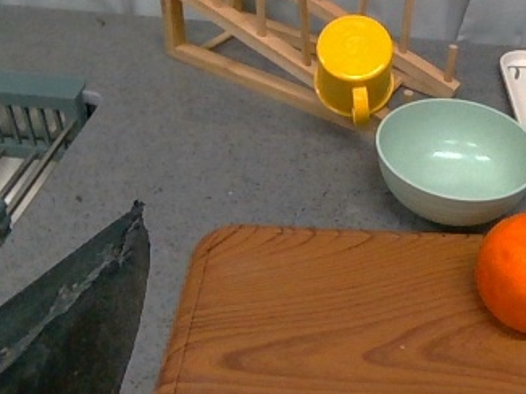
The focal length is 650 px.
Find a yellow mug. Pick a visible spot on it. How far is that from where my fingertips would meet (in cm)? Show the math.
Where the fingertips would meet: pixel (418, 234), depth ≈ 10.2 cm
Yellow mug: pixel (355, 44), depth ≈ 56.9 cm
Ahead = object depth − fingertip depth = 56.9 − 10.2 = 46.7 cm
Right of the fingertips ≈ -0.8 cm
Down from the fingertips ≈ -8.3 cm
Distance = √(ahead² + right² + down²) = √(46.7² + (-0.8)² + (-8.3)²) = 47.4 cm
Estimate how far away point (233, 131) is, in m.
0.63
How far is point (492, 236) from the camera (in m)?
0.43
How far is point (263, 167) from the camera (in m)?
0.59
